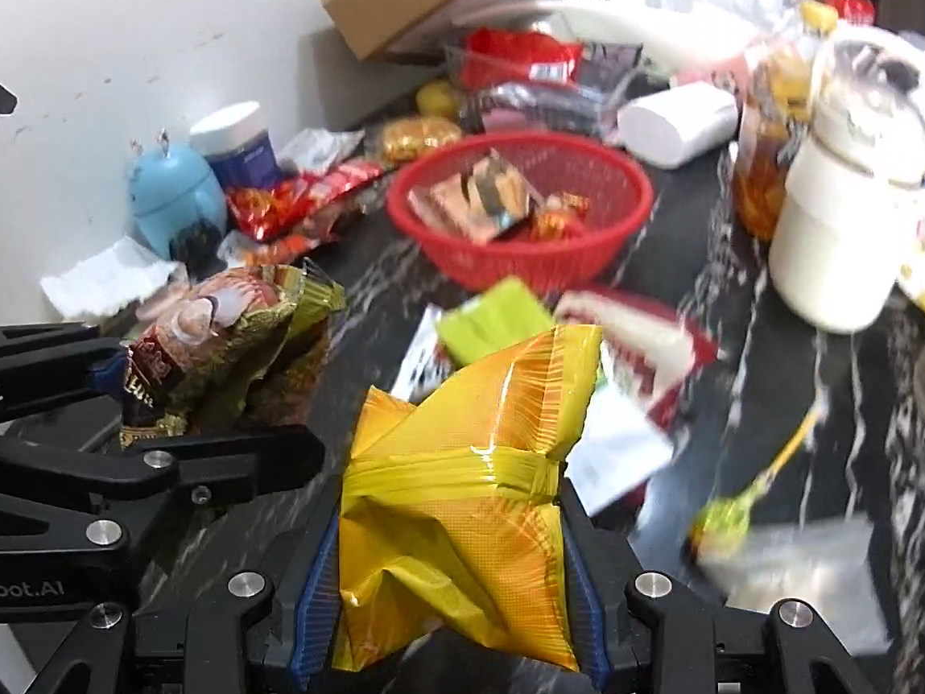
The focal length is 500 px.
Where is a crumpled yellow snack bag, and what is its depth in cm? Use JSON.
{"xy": [460, 494], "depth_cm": 8.7}
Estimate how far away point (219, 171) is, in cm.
42.2
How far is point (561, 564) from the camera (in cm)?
8.5
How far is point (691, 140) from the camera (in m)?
0.406
